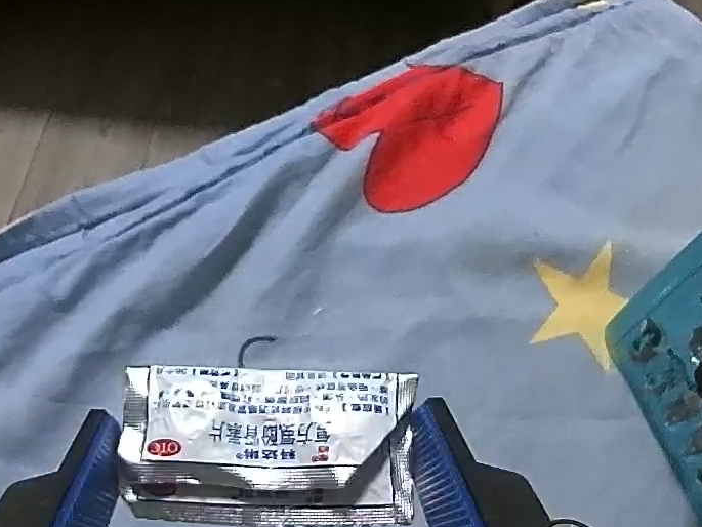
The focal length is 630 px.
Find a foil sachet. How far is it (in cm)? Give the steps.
Pixel: (265, 443)
Edge pixels: (264, 526), (271, 370)
Span in the image = √((271 − 264)² + (526 − 370)²) = 156 px
Real span ≈ 3.0 cm
Depth = focal length × real span ÷ span in the image = 630 × 3.0 ÷ 156 = 12.1 cm
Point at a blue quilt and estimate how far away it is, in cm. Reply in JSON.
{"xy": [476, 305], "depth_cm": 22.3}
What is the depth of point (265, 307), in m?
0.23
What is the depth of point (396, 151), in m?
0.25
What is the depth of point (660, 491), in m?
0.18
